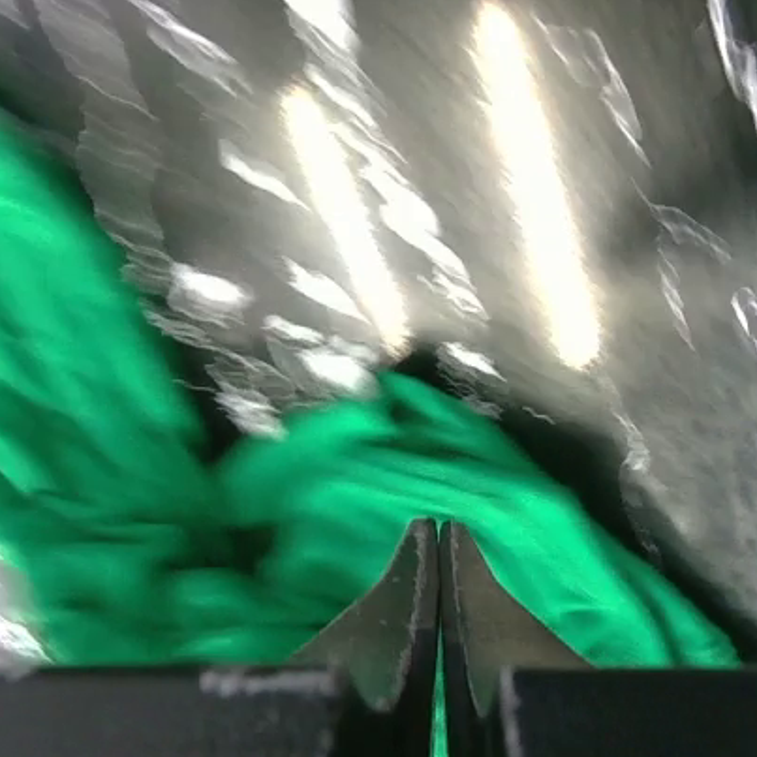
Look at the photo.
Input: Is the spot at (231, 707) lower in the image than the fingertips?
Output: yes
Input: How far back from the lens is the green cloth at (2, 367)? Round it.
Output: ~27cm
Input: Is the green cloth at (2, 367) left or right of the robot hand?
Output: left
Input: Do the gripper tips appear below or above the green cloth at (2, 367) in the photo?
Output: below
